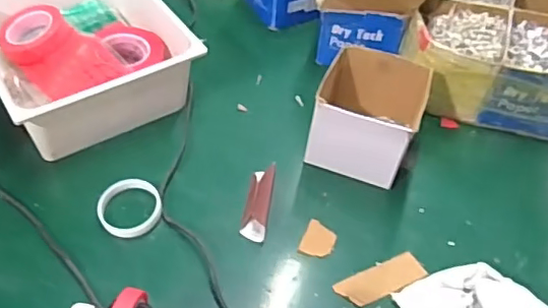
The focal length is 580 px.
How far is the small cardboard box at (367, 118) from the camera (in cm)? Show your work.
Edges: (387, 53), (346, 177)
Physical span ≈ 18.4 cm
Apparent span = √((387 - 346)² + (177 - 53)²) = 131 px
Distance from the camera = focal length × physical span / apparent span = 580 × 18.4 / 131 = 81.5 cm
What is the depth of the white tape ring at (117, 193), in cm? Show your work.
Edges: (95, 209), (163, 209)
Physical span ≈ 9.1 cm
Apparent span = 163 - 95 = 68 px
Distance from the camera = focal length × physical span / apparent span = 580 × 9.1 / 68 = 77.6 cm
